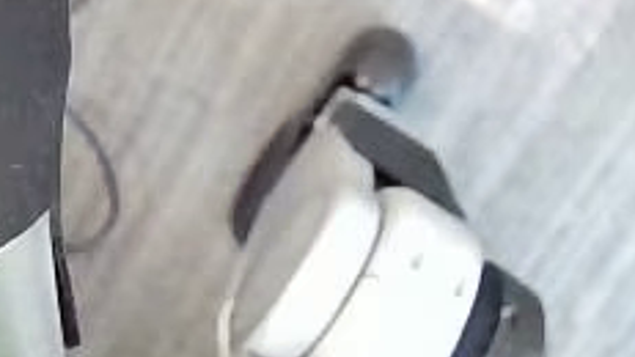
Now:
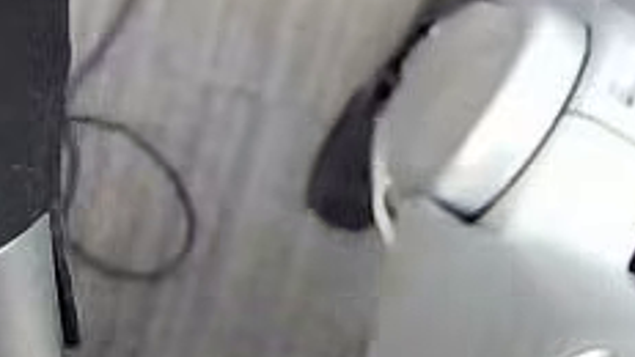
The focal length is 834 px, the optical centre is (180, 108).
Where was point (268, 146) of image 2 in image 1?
[202, 153]
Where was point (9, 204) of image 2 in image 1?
on the gripper
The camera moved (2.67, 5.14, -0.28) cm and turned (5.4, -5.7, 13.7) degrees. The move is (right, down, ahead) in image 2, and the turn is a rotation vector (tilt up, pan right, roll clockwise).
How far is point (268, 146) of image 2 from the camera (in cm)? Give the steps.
In image 1: (202, 153)
Lens distortion: small
Without the rotation = (202, 153) rotated by (-5.4, 5.7, -13.7) degrees = (305, 216)
Disparity in y = 216 - 146 = 70 px
Pixels from centre = 216 - 108 = 108 px
Depth = (focal length * move down - pixels from centre * move ahead) / disparity = (834 * 5.14 - 108 * (-0.28)) / 70 = (4286.76 - (-30.24)) / 70 = 4317 / 70 = 61.7 cm
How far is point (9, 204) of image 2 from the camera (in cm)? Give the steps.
In image 1: it moves with the camera, so can't triangulate
Estimated depth ~ 7.0 cm
